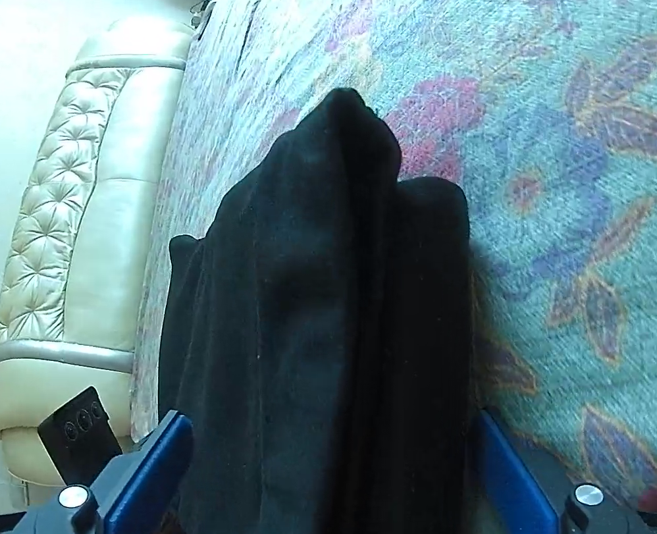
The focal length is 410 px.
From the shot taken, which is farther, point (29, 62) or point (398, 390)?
point (29, 62)

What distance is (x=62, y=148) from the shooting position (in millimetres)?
1305

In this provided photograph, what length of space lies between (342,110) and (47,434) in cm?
35.9

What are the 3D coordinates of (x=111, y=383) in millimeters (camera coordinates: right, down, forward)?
(-676, 346, 1088)

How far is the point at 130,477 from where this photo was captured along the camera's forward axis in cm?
7.8

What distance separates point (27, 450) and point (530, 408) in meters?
1.414

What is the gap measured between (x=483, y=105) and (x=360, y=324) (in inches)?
3.68

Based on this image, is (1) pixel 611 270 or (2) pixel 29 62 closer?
(1) pixel 611 270

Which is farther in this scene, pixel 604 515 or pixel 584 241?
pixel 584 241

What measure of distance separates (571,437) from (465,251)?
0.060 m

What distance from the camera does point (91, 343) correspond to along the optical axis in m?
1.106

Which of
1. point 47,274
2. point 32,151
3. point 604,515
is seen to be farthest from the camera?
point 32,151

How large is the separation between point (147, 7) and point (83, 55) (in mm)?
693

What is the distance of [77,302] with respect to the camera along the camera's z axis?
44.79 inches

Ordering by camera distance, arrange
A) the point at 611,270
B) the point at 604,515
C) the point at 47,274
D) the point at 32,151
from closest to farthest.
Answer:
the point at 604,515 → the point at 611,270 → the point at 47,274 → the point at 32,151

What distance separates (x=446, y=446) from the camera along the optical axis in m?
0.099

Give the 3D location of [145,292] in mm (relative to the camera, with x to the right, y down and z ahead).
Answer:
(-510, 61, 1049)

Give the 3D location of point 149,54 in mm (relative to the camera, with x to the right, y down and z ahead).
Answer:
(-762, -936, 1457)

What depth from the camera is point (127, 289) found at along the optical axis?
46.59 inches

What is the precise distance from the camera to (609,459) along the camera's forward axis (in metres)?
0.072

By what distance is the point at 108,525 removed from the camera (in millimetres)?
62

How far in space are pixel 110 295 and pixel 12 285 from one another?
0.428 meters

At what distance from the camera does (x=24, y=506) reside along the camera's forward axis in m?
1.022
